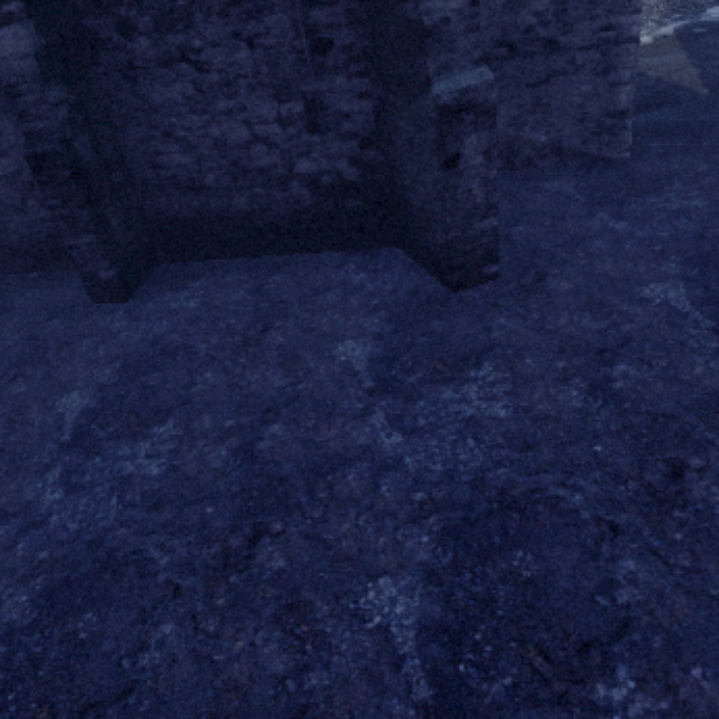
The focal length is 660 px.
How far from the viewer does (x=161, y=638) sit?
184 inches

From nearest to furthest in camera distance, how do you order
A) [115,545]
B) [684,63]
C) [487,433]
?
[115,545] → [487,433] → [684,63]

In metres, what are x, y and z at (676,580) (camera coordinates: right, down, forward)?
(2.07, 1.49, 4.60)

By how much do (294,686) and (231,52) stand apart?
7.32m

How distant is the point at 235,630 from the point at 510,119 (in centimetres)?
873

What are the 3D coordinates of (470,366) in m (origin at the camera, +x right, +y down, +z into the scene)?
(1.08, 0.10, 6.91)

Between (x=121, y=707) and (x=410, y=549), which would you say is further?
(x=410, y=549)

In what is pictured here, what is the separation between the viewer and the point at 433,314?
784 cm

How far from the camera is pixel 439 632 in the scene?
14.7 ft

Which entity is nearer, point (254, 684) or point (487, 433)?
point (254, 684)

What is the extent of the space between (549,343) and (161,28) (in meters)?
6.09

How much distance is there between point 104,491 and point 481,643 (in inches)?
147

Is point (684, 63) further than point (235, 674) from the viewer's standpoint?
Yes

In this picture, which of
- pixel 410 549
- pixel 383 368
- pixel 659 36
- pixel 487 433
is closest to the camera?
pixel 410 549

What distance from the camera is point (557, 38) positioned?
32.4 feet

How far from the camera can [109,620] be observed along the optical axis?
4.88 metres

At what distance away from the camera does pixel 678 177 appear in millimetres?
9779

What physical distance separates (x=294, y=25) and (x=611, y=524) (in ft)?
21.4

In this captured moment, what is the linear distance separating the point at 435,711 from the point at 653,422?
10.3 ft

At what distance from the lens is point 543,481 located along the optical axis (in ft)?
18.0

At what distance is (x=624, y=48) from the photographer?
9.82m

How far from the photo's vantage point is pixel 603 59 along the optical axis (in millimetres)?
9935

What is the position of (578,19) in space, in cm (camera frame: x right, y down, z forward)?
(291, -459, 970)
